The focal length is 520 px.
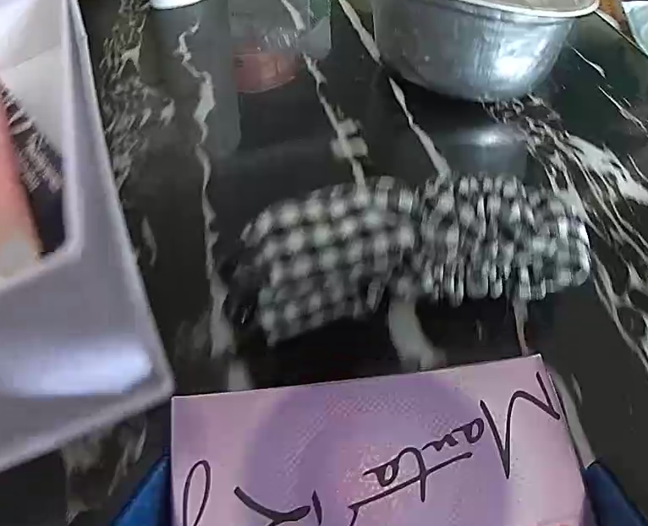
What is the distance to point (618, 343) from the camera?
0.135 meters

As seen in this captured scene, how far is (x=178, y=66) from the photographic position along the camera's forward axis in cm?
22.6

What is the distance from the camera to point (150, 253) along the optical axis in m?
0.158

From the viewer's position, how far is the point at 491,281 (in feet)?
0.417

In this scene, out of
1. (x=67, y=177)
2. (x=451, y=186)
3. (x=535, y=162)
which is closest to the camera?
(x=67, y=177)

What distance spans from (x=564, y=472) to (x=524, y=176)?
0.115 meters

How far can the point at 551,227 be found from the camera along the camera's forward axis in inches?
4.84

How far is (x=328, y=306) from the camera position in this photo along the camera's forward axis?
0.397ft

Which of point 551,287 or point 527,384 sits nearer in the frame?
point 527,384

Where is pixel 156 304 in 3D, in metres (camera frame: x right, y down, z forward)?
(-0.049, 0.011, 0.146)

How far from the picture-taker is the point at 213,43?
0.237m

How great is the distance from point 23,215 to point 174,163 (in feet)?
0.224

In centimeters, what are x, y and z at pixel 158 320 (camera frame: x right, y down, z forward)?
(-4.8, 1.6, 14.3)

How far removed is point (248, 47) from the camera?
0.767ft

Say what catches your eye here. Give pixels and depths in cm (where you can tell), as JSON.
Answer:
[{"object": "black-and-white gingham hair tie", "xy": [414, 250]}, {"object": "purple box", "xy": [376, 491], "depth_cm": 9.6}]

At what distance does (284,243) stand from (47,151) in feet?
0.342

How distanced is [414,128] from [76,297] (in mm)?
144

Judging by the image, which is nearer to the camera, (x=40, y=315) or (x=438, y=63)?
(x=40, y=315)
